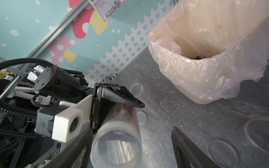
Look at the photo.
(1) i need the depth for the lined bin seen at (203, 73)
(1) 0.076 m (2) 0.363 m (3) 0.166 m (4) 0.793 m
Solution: 3
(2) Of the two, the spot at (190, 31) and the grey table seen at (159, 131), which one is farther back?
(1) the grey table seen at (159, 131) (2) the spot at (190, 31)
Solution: 1
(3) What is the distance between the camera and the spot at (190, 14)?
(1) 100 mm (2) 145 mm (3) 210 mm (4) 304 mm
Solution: 4
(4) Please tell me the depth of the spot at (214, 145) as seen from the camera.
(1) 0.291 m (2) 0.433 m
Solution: 1
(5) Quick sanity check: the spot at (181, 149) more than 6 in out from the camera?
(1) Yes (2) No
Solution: 2
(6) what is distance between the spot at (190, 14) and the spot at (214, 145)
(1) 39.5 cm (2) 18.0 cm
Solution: 1
